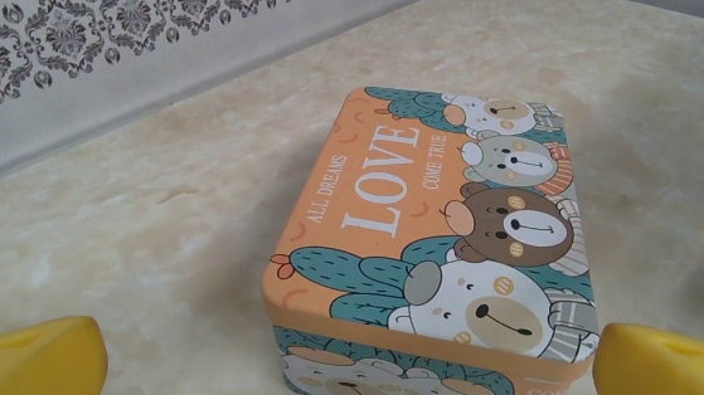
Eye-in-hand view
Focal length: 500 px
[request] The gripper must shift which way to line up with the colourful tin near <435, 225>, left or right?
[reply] Right
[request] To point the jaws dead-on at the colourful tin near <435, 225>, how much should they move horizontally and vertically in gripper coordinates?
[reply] 2 inches to the right, then 2 inches down
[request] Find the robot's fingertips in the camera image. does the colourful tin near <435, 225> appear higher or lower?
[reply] Higher
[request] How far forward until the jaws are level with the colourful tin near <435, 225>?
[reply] 5 inches
